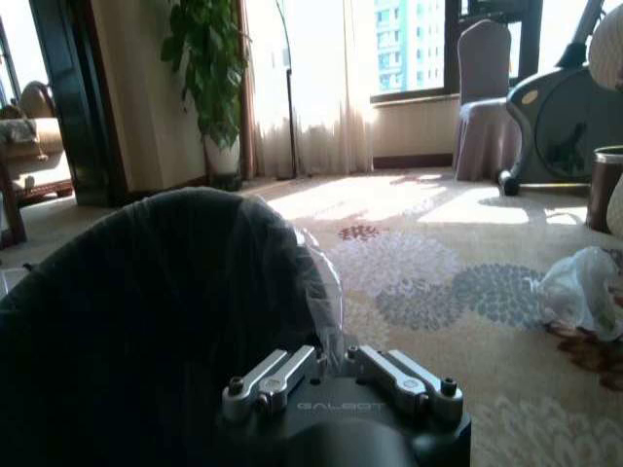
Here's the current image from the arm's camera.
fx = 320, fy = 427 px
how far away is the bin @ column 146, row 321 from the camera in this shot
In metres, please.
Maybe 0.218 metres.
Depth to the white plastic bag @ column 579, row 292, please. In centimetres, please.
The white plastic bag @ column 579, row 292 sits about 81.6 centimetres away.
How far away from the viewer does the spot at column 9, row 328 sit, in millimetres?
The depth is 177 millimetres.
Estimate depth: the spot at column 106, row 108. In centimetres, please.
Somewhere near 275.3 centimetres.
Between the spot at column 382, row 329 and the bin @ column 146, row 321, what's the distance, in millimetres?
I'd say 814 millimetres.
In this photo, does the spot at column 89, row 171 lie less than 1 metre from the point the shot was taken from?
No
